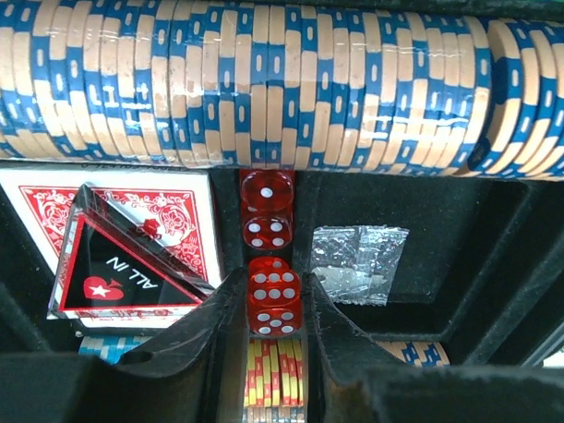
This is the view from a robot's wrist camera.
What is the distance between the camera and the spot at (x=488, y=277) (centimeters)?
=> 15.3
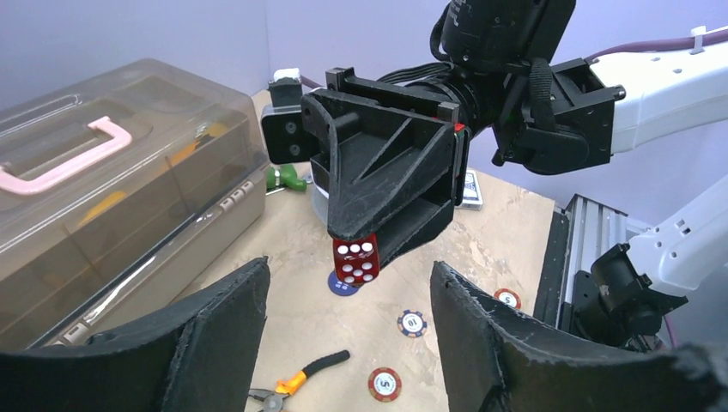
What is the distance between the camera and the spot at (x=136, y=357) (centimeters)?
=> 6.2
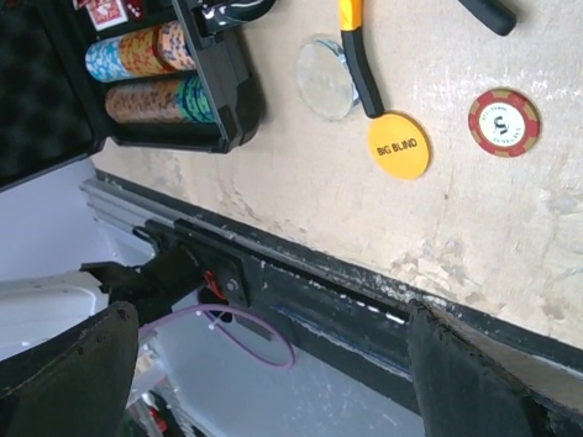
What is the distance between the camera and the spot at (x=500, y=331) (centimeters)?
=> 38.7
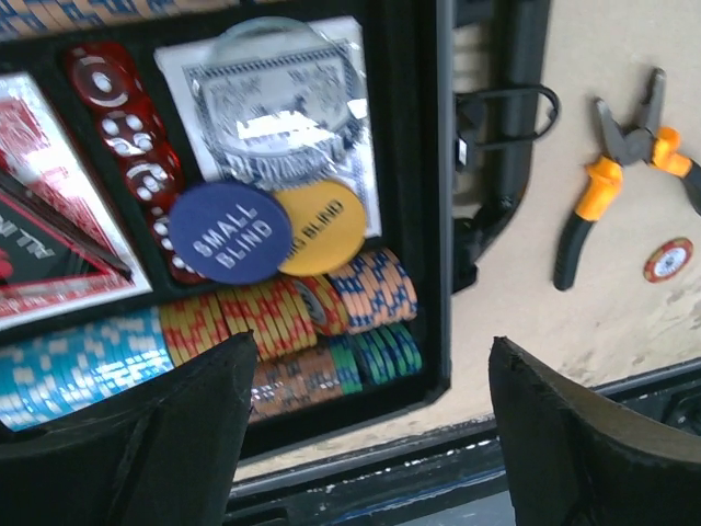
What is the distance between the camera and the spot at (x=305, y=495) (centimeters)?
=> 39.7
